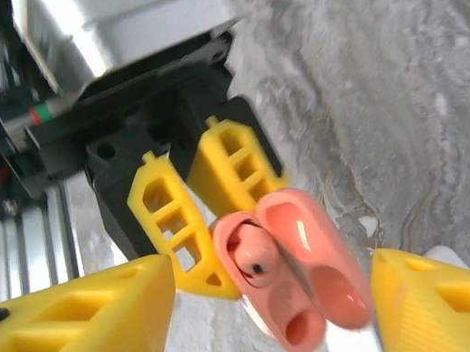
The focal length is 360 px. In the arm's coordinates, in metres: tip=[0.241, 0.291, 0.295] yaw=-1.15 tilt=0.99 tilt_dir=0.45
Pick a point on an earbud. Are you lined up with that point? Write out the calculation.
Earbud: pixel (255, 256)
Where the gripper would land if lowered straight down: (277, 290)
Error right in the picture: about -0.007 m
Error up in the picture: about 0.010 m
Picture right, in the arm's axes = (cos(yaw), sin(yaw)) = (cos(-1.15), sin(-1.15)) = (0.408, -0.913)
Picture up, in the arm's axes = (-sin(yaw), cos(yaw)) = (0.913, 0.408)
Move = error right * picture right + error up * picture up = -0.007 * (0.408, -0.913) + 0.010 * (0.913, 0.408) = (0.006, 0.010) m
New position = tip + move = (0.241, 0.291) + (0.006, 0.010) = (0.247, 0.301) m
Length of the move = sqrt(0.006^2 + 0.010^2) = 0.012 m
Lined up (within 0.02 m)? 0.012 < 0.02, so yes
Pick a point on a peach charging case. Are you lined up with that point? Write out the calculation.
Peach charging case: pixel (294, 306)
Where the gripper would land if lowered straight down: (277, 290)
Error right in the picture: about 0.006 m
Error up in the picture: about -0.004 m
Picture right, in the arm's axes = (cos(yaw), sin(yaw)) = (cos(-1.15), sin(-1.15)) = (0.408, -0.913)
Picture up, in the arm's axes = (-sin(yaw), cos(yaw)) = (0.913, 0.408)
Move = error right * picture right + error up * picture up = 0.006 * (0.408, -0.913) + (-0.004) * (0.913, 0.408) = (-0.001, -0.007) m
New position = tip + move = (0.241, 0.291) + (-0.001, -0.007) = (0.240, 0.284) m
Length of the move = sqrt((-0.001)^2 + (-0.007)^2) = 0.007 m
Lined up (within 0.02 m)? 0.007 < 0.02, so yes
